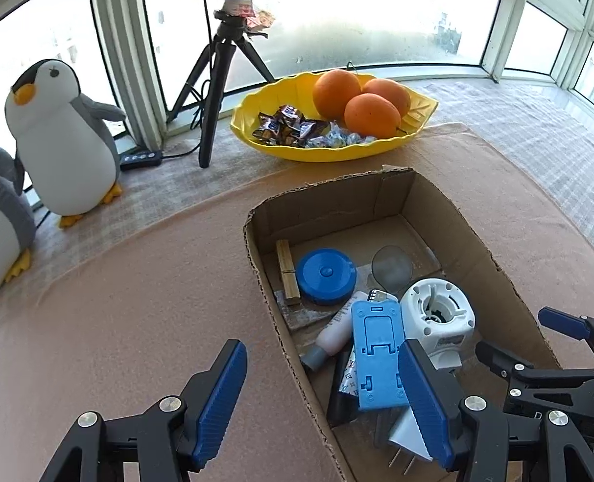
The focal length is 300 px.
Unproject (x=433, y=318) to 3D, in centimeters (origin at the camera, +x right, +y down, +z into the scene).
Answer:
(10.3, 5.8, 20.7)

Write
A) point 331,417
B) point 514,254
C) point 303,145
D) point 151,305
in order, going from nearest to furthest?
point 331,417 → point 151,305 → point 514,254 → point 303,145

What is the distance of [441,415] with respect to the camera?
0.210ft

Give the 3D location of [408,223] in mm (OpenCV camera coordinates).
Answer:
(114, -19, 297)

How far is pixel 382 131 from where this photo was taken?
35.1 centimetres

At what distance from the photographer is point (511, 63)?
70.8 cm

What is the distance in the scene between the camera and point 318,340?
0.212 m

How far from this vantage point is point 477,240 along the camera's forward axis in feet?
0.705

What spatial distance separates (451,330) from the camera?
17.5cm

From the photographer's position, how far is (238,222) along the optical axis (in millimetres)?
309

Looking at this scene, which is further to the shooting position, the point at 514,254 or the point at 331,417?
the point at 514,254

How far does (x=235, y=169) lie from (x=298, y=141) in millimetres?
85

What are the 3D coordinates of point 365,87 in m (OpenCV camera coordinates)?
(0.095, -0.227, 0.395)

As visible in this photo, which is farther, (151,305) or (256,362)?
(151,305)

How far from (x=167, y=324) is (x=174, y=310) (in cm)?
1.4

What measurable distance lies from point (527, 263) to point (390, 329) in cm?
21.6

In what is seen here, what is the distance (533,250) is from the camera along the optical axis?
28.3cm

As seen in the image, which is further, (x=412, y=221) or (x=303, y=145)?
(x=303, y=145)

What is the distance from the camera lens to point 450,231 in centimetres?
24.3

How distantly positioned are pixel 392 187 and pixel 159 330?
0.247 metres

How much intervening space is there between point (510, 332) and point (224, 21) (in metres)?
0.427

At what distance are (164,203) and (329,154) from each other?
0.197 metres

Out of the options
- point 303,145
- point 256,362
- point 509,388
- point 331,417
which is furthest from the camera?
point 303,145
